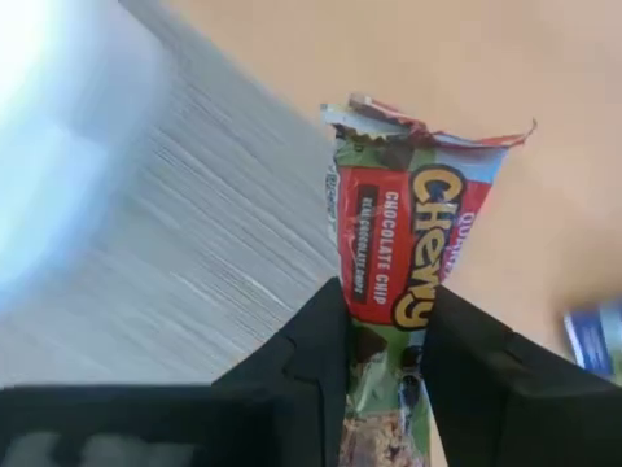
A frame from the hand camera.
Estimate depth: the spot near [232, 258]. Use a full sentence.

The z-distance from the camera to the spot near [232, 258] is 0.190 metres.

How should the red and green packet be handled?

Hold it with a light, steady grip, because its thin packaging crumples and tears easily.

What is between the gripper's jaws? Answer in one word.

Wrapper

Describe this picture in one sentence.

A dark gripper holds up a crumpled red and green Chewy chocolate chip packet in front of a blurry grey and tan background, with a bright white object at the upper left.

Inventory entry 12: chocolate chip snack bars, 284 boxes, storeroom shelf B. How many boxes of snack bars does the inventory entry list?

The entry lists 284 boxes.

